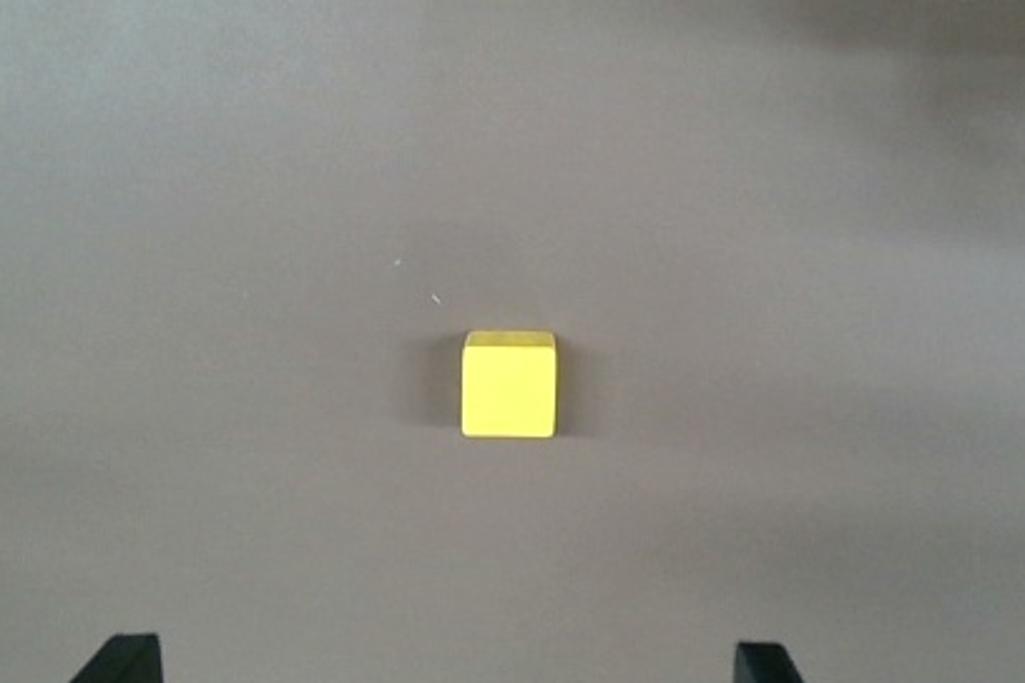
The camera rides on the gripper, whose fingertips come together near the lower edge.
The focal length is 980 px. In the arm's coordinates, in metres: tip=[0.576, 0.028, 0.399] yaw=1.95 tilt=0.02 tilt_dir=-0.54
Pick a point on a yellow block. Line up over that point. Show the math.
Yellow block: at (511, 365)
Where the gripper would land: (509, 324)
Gap right in the picture ≈ 0.002 m
Gap up in the picture ≈ -0.015 m
Picture right, in the arm's axes = (cos(yaw), sin(yaw)) = (cos(1.95), sin(1.95)) = (-0.370, 0.929)
Picture up, in the arm's axes = (-sin(yaw), cos(yaw)) = (-0.929, -0.370)
Move = gap right * picture right + gap up * picture up = 0.002 * (-0.370, 0.929) + (-0.015) * (-0.929, -0.370) = (0.013, 0.007) m
Target = tip + move = (0.576, 0.028) + (0.013, 0.007) = (0.589, 0.035) m
Distance to move = sqrt(0.013^2 + 0.007^2) = 0.015 m
Already lined up (within 0.02 m)? 0.015 < 0.02, so yes
